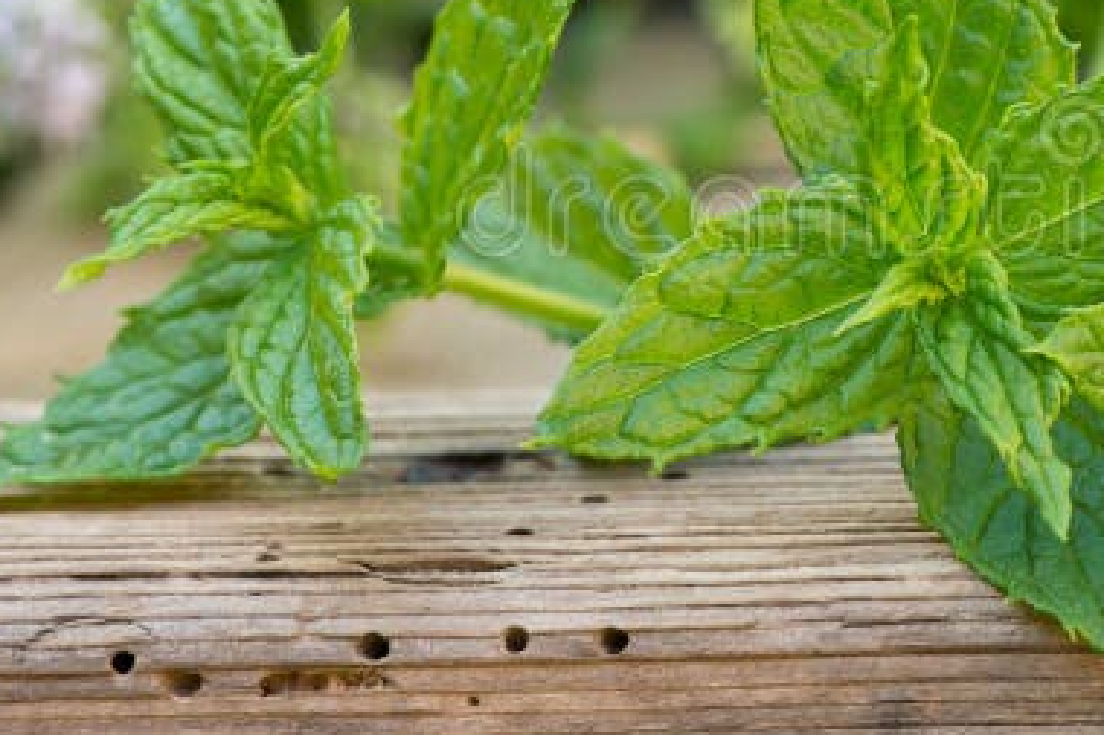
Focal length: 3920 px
The mint stem at (521, 297) is approximately 0.003 metres in width.
Looking through the camera, the mint sprig at (951, 219) is about 0.328 metres away.
